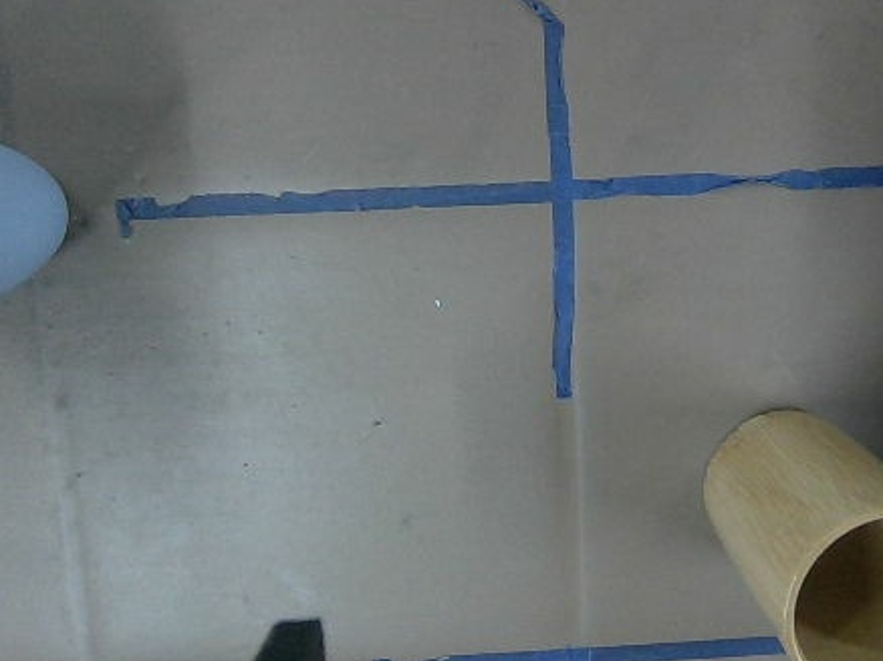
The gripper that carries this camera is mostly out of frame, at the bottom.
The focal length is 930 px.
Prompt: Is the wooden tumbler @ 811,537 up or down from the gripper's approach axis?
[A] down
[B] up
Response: A

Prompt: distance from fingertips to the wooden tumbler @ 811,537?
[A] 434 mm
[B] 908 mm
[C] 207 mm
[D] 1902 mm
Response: C

